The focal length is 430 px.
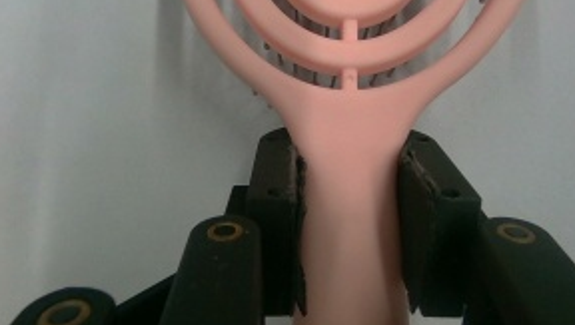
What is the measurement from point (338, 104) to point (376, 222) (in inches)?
0.86

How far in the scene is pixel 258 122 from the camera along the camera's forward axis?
0.118 meters

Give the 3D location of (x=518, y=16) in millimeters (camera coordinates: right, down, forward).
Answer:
(63, -40, 113)

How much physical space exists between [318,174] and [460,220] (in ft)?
0.083

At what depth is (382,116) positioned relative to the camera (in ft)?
0.255

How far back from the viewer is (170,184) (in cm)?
11.9

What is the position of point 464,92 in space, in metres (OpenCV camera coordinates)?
(0.047, -0.019, 0.113)

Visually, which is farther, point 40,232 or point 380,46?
point 40,232

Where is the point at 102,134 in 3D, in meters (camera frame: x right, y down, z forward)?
(-0.051, -0.008, 0.122)

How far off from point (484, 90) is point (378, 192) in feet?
0.187

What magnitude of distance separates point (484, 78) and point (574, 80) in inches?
0.93

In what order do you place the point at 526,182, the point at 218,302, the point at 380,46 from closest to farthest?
the point at 218,302 < the point at 380,46 < the point at 526,182

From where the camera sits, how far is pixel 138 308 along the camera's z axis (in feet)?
0.210

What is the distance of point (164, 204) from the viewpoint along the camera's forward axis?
4.68 inches

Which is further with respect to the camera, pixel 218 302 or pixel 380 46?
pixel 380 46

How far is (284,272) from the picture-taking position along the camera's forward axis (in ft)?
0.231

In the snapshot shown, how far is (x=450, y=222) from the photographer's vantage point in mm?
64

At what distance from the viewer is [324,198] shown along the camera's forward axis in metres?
0.077

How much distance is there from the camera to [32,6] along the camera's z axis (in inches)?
4.97

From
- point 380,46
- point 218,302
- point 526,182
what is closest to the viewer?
point 218,302

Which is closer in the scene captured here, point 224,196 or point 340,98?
point 340,98
